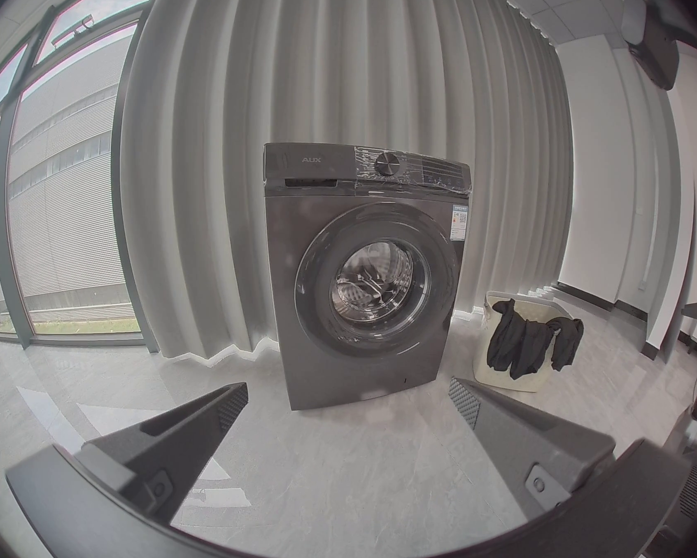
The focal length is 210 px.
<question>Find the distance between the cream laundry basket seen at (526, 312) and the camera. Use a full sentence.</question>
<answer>The camera sees the cream laundry basket seen at (526, 312) at a depth of 83.1 cm.</answer>
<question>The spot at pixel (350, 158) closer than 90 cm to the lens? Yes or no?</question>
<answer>yes</answer>
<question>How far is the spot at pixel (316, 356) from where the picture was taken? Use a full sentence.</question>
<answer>The camera sees the spot at pixel (316, 356) at a depth of 61.9 cm.</answer>
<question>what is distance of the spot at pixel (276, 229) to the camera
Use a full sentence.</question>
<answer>The camera sees the spot at pixel (276, 229) at a depth of 48.2 cm.</answer>
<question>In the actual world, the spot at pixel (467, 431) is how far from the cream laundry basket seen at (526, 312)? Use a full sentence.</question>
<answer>In the real scene, the spot at pixel (467, 431) and the cream laundry basket seen at (526, 312) are separated by 61.4 cm, point to point.</answer>
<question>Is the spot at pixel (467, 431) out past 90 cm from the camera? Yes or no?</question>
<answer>no</answer>
